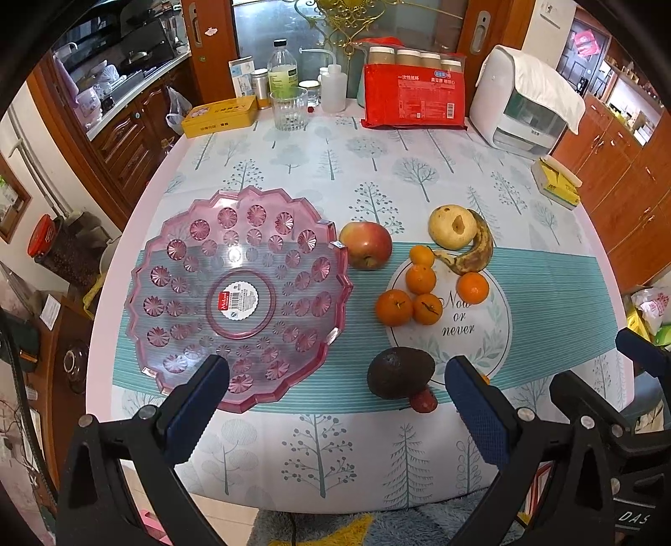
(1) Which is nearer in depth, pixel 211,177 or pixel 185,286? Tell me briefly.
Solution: Pixel 185,286, by the look of it.
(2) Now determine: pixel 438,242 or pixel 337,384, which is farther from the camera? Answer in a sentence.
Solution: Pixel 438,242 is further away.
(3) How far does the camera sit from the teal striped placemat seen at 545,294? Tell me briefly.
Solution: Somewhere near 34.2 cm.
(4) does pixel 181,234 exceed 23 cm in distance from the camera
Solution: yes
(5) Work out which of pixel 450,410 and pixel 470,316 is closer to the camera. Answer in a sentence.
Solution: Pixel 450,410 is closer.
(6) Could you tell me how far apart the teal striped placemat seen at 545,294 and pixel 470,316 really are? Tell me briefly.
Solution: Best guess: 18.6 cm.
